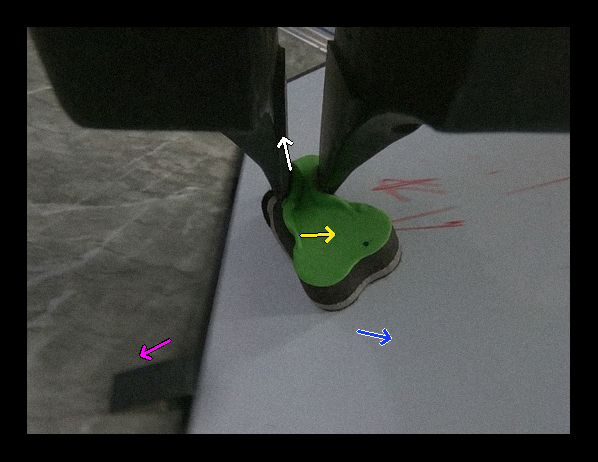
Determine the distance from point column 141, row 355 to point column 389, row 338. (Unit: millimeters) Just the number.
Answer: 104
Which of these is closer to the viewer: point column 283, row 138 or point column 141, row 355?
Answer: point column 283, row 138
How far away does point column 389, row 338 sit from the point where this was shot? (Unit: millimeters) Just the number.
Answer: 129
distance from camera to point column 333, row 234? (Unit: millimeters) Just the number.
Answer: 130
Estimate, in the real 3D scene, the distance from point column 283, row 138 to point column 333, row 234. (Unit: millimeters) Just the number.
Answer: 56
